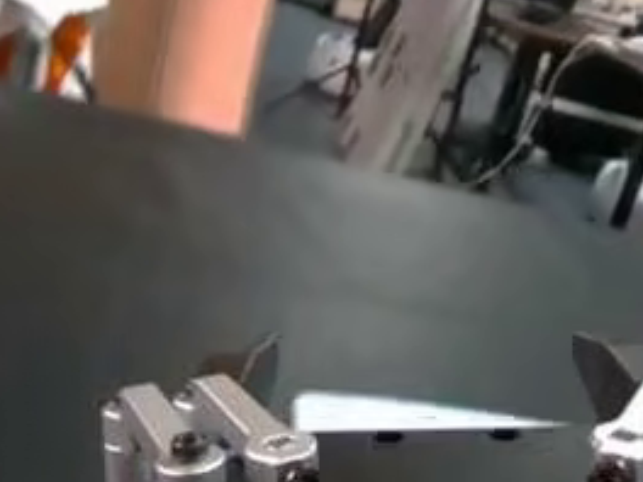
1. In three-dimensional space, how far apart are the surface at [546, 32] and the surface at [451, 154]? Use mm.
492 millimeters
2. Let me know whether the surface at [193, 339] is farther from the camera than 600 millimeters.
no
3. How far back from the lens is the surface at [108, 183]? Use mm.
462 millimeters
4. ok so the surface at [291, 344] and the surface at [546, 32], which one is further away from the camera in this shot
the surface at [546, 32]
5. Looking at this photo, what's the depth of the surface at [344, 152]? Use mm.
3106 millimeters
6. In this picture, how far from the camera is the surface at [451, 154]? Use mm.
2474 millimeters
